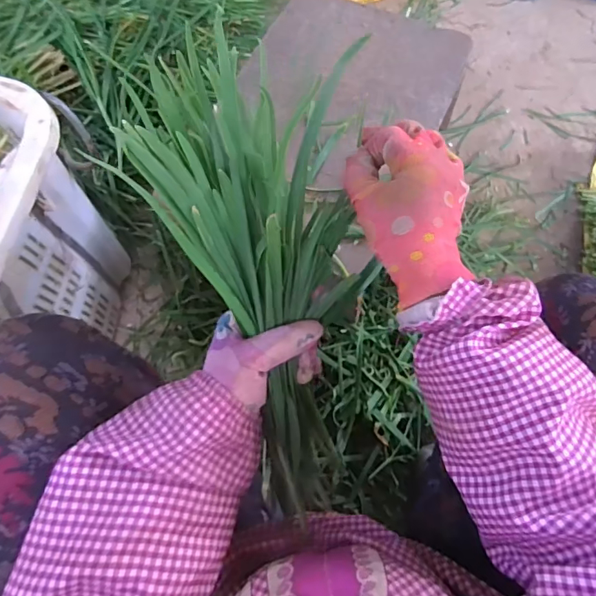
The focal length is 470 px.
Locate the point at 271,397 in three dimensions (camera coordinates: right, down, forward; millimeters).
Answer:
(-18, 72, 375)

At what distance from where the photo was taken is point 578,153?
0.808 m

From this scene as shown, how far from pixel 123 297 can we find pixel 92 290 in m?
0.125

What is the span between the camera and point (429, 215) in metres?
0.300

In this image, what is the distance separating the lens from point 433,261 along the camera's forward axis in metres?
0.303

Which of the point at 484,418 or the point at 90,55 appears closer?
the point at 484,418

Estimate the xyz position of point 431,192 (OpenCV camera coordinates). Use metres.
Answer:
(0.089, -0.071, 0.296)

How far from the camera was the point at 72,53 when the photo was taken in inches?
33.01

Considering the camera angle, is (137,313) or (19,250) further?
(137,313)

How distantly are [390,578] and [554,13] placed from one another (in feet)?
3.686

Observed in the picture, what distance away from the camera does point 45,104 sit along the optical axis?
45.7cm

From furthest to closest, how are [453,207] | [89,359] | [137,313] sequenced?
[137,313]
[89,359]
[453,207]

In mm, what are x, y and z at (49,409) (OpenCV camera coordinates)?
(-168, 72, 352)

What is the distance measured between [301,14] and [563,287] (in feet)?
1.731

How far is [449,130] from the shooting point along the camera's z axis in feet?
2.664

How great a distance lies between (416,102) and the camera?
59.2 centimetres

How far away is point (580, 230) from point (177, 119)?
762 mm

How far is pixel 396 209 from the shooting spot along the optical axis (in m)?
0.306

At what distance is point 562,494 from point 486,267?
19.47 inches

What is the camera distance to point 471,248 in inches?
29.32

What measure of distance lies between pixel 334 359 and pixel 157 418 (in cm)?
35.0

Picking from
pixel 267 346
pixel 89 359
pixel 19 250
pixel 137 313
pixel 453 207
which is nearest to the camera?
pixel 453 207

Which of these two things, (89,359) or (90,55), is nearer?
(89,359)
